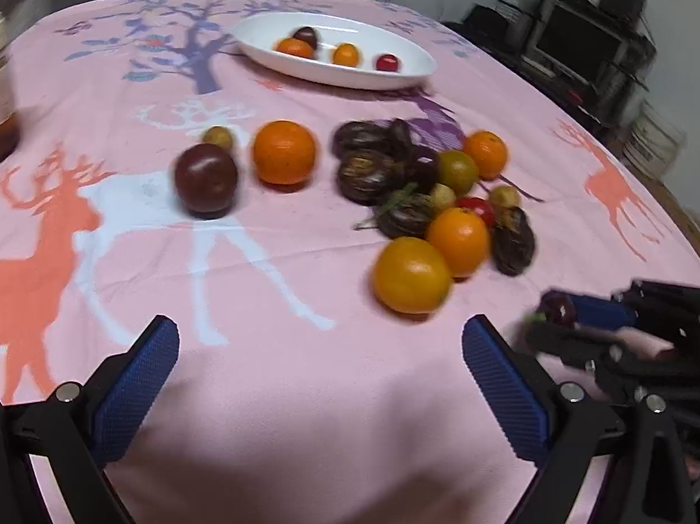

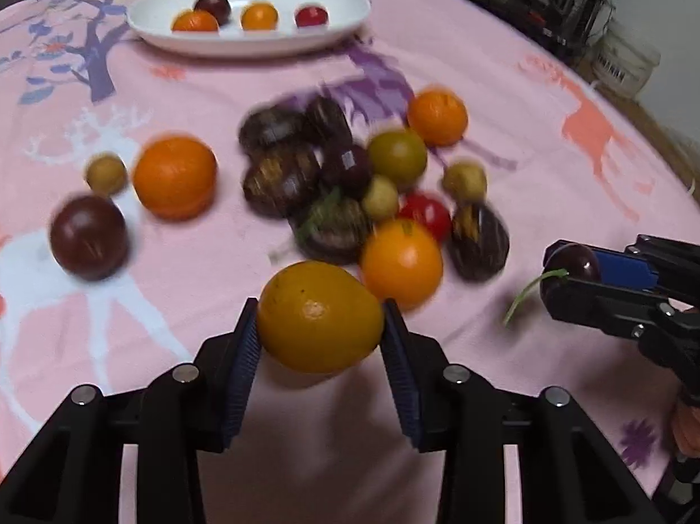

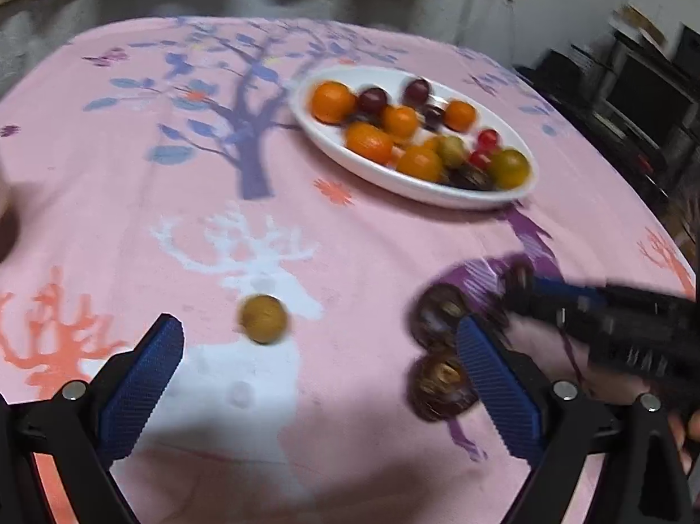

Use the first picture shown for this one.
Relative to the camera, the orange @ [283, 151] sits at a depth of 20.6 centimeters.
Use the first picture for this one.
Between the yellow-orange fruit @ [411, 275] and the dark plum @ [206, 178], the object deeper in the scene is the dark plum.
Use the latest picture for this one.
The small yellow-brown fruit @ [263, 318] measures 2.6 centimeters across.
